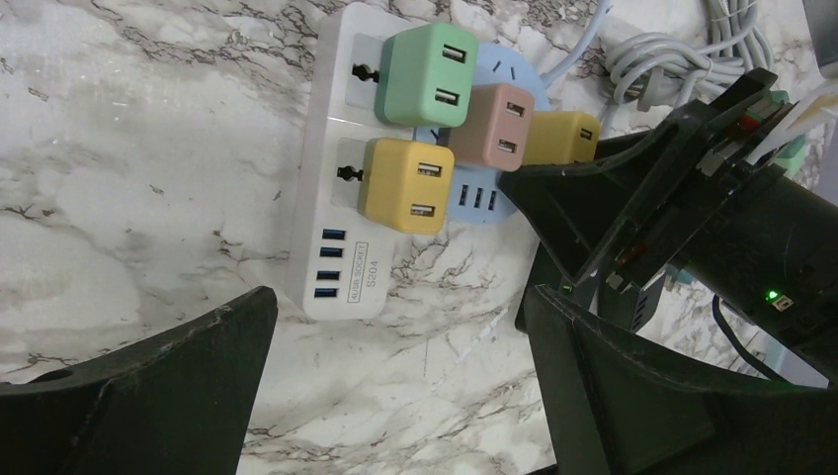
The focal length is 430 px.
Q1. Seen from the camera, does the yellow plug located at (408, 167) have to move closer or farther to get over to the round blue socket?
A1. farther

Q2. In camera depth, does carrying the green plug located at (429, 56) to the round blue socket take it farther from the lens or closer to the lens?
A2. farther

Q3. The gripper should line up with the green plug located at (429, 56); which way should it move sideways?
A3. right

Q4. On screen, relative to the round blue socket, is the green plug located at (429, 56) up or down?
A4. up

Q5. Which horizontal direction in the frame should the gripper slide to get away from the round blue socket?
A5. left

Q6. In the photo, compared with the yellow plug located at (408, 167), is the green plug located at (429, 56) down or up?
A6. up

